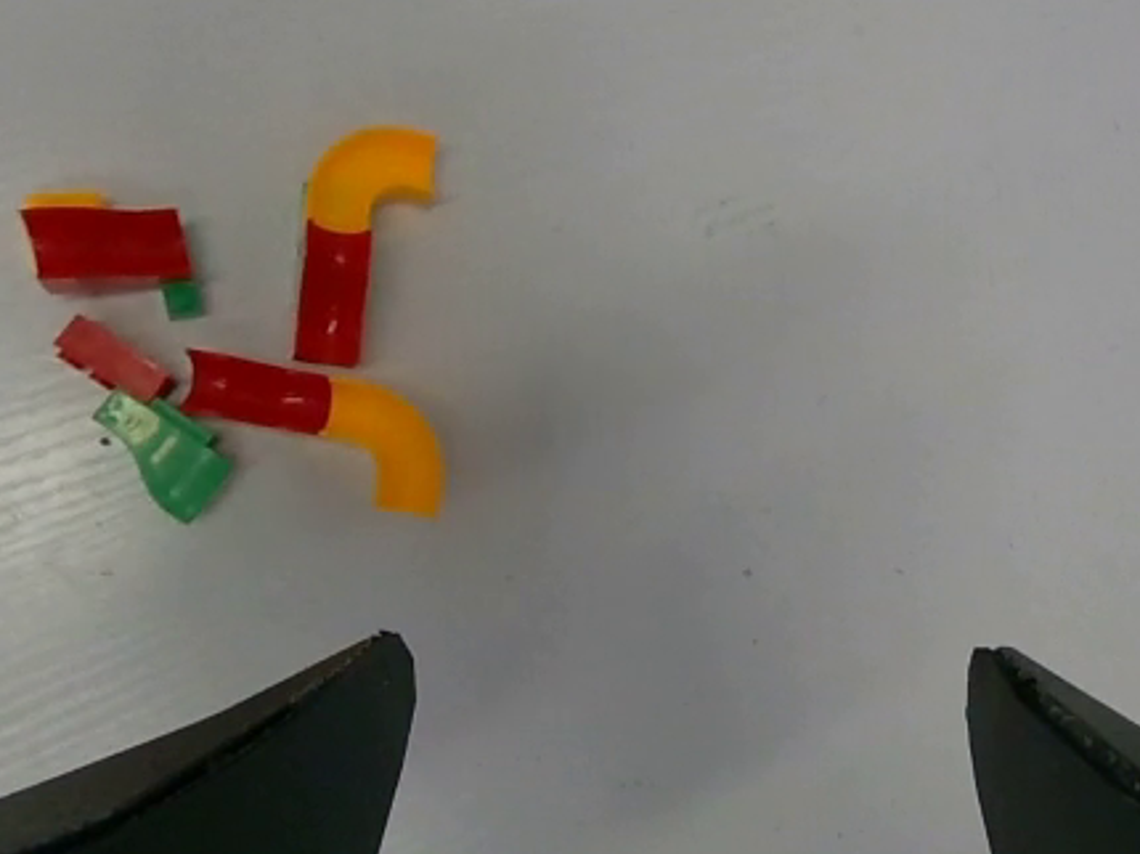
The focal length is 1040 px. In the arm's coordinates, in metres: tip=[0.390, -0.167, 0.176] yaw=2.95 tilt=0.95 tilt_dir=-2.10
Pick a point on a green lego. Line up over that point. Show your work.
Green lego: at (181, 465)
Where the gripper would land: (466, 594)
Error right in the picture ≈ -0.073 m
Error up in the picture ≈ 0.034 m
Picture right, in the arm's axes = (cos(yaw), sin(yaw)) = (cos(2.95), sin(2.95)) = (-0.982, 0.190)
Picture up, in the arm's axes = (-sin(yaw), cos(yaw)) = (-0.190, -0.982)
Move = error right · picture right + error up · picture up = -0.073 · (-0.982, 0.190) + 0.034 · (-0.190, -0.982) = (0.065, -0.047) m
Goal = tip + move = (0.390, -0.167) + (0.065, -0.047) = (0.455, -0.214) m
Distance to move = √(0.065² + (-0.047)²) = 0.080 m
Lined up to begin with (within 0.02 m)? 0.080 ≥ 0.02, so no
